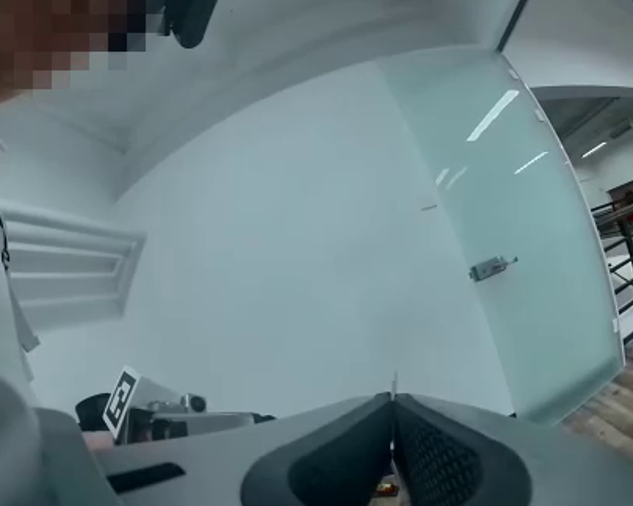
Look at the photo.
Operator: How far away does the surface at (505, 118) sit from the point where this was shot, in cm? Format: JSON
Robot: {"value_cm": 96}
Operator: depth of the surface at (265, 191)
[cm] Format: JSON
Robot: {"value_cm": 136}
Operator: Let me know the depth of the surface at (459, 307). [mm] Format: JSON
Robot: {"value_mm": 959}
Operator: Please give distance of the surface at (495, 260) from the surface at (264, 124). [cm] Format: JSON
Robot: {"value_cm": 154}
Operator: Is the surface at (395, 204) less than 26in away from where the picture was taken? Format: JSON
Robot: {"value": false}
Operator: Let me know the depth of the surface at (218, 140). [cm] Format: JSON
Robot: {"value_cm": 155}
